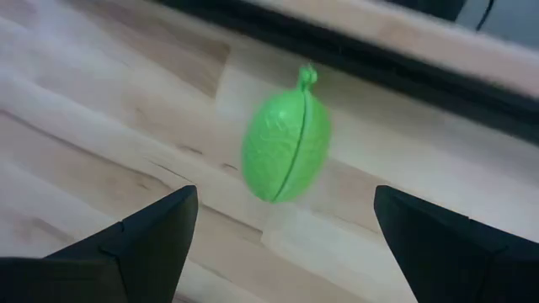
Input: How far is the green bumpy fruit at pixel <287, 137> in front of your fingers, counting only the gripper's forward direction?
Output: 4.3cm
